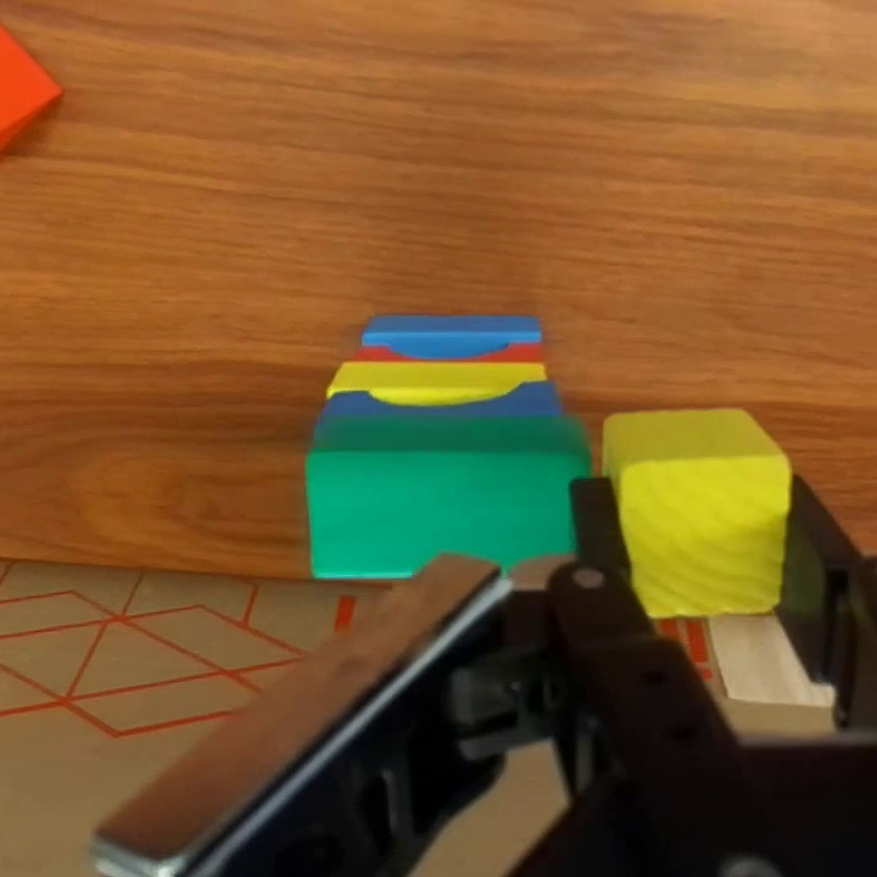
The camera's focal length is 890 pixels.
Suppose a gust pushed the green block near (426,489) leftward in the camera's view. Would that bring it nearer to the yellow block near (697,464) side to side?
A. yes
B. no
B
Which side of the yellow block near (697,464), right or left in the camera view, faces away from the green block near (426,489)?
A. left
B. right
B
